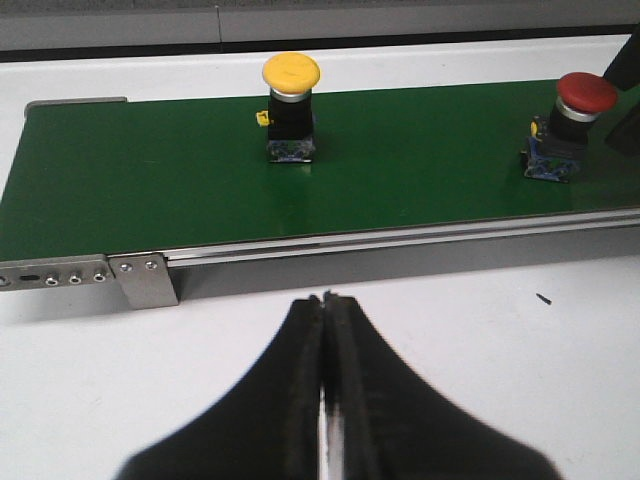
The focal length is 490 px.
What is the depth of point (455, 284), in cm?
40.1
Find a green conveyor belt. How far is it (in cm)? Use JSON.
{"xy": [147, 175], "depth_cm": 35.9}
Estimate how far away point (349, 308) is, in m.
0.109
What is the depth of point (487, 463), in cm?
5.7
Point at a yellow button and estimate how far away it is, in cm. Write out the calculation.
Pixel: (290, 72)
Edge pixels: (263, 73), (319, 73)
Span in pixels = 319 − 263 = 56 px
Real span ≈ 3.7 cm
Depth = focal length × real span / span in pixels = 490 × 3.7 / 56 = 32.4 cm
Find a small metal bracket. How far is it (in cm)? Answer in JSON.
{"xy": [141, 274], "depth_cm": 33.2}
